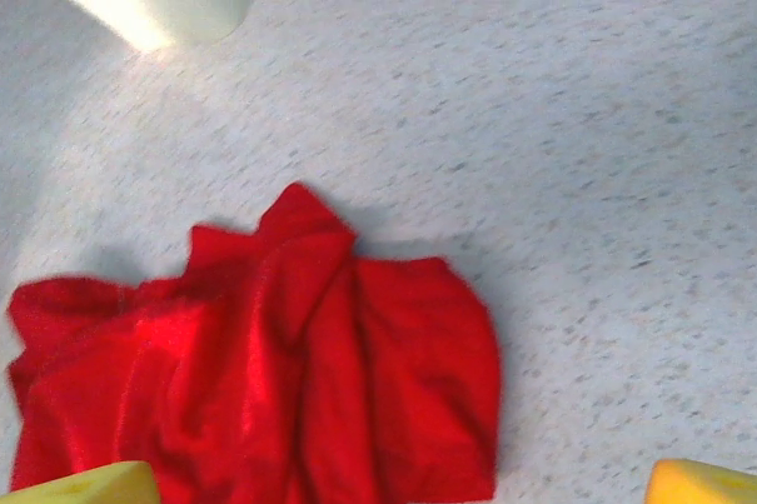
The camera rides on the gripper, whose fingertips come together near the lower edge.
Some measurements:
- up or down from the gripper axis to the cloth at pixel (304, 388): Down.
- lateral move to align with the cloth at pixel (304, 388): Left by 4.1 cm.
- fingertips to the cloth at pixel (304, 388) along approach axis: 11.1 cm.
